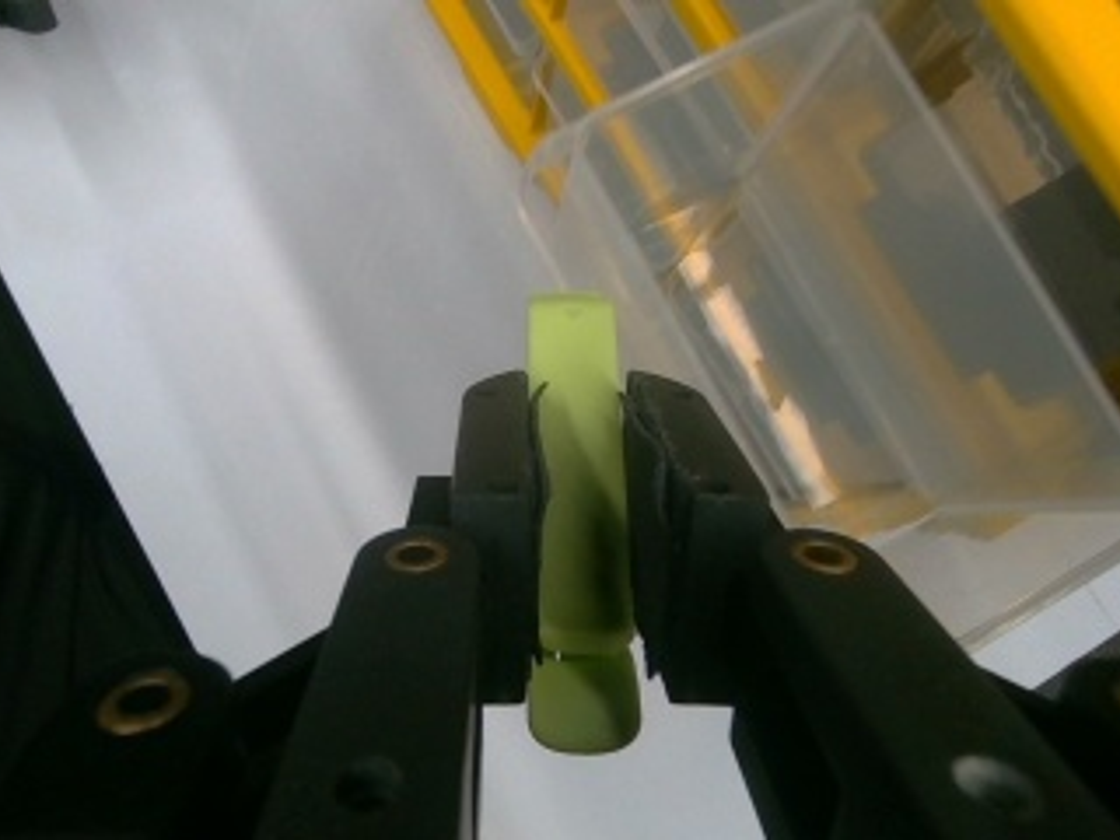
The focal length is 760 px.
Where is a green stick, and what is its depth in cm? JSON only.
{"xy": [575, 400], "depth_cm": 10.6}
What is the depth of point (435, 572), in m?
0.071
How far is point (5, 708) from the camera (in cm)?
43.2
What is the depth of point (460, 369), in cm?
43.4
